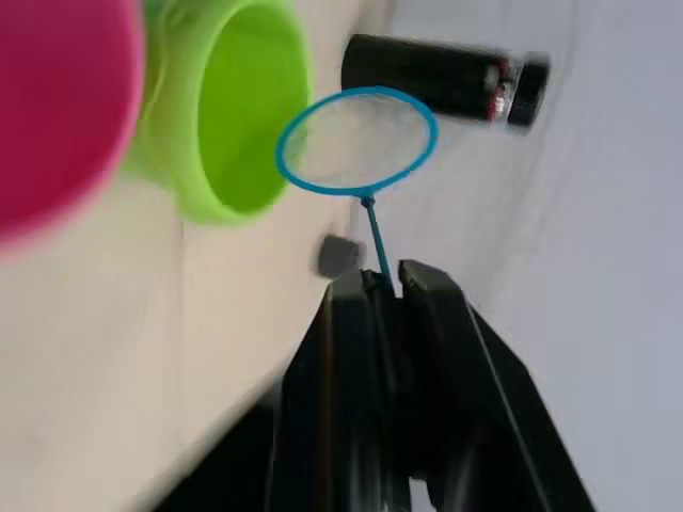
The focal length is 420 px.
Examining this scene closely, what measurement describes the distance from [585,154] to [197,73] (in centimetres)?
50.5

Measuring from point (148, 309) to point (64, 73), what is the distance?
6.75 inches

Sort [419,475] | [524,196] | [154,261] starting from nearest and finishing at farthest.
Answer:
[419,475] < [154,261] < [524,196]

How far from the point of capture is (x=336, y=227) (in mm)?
537

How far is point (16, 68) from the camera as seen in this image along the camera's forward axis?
0.475ft

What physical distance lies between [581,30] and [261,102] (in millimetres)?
447

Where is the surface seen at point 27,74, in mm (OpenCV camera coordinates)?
(-111, -63, 145)

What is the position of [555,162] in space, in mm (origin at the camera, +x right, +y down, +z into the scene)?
(270, -114, 523)

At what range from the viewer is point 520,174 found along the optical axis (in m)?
0.536

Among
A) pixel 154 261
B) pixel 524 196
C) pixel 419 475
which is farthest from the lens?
pixel 524 196

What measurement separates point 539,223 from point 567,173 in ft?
0.231

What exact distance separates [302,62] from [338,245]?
1.084 feet

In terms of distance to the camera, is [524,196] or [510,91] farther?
[524,196]

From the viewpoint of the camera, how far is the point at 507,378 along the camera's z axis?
0.207 feet

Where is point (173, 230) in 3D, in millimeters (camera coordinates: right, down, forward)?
(-112, -14, 277)

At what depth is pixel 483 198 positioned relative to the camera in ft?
1.819

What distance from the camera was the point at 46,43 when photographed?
14.2cm

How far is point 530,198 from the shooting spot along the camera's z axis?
0.542 m

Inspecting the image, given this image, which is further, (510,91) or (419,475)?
(510,91)

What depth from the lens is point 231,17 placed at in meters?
0.173

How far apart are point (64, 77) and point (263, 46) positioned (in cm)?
9.9

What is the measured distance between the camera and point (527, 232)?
55.3 centimetres
